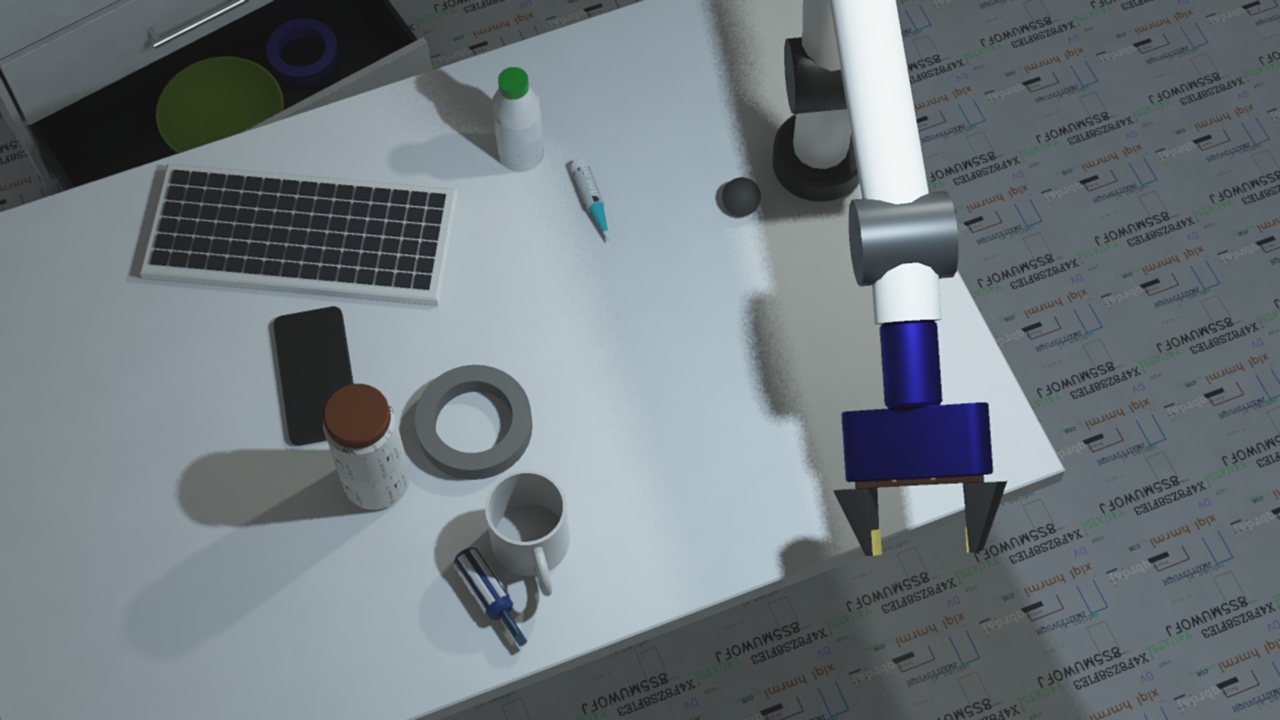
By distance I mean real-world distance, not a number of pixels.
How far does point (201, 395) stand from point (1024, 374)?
141.9cm

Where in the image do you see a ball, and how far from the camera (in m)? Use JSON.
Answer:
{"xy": [741, 196], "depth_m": 2.054}

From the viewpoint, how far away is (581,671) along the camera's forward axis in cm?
281.5

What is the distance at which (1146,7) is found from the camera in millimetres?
3311

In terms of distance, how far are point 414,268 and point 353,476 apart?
0.27 m

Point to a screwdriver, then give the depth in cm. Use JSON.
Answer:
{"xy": [487, 589], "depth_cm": 187.9}

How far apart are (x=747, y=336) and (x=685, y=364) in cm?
6.9

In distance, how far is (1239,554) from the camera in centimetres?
288.4

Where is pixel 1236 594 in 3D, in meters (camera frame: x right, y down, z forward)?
(0.831, 0.327, 2.857)

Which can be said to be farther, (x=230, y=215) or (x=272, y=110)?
(x=272, y=110)

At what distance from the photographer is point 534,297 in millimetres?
2047

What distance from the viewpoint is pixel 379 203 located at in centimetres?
208.2

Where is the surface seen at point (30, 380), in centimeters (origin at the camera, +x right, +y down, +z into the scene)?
(-59.7, 2.0, 201.0)

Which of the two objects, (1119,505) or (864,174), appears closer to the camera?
(864,174)

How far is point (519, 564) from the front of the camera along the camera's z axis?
6.197 ft

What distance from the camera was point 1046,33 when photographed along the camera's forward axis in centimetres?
329.0

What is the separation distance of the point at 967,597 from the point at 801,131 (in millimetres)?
1039

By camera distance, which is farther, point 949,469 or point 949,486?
point 949,486

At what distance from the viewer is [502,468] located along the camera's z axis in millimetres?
1953
